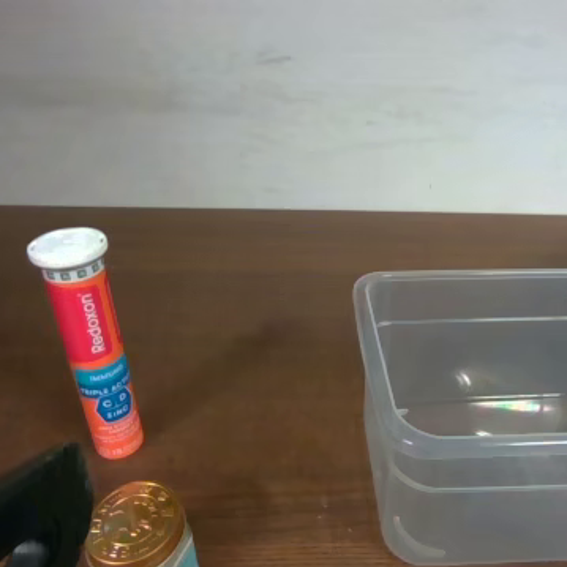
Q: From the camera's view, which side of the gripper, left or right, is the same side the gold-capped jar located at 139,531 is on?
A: left
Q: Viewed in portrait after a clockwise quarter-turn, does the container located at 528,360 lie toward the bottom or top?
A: bottom
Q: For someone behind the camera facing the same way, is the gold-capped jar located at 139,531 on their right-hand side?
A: no
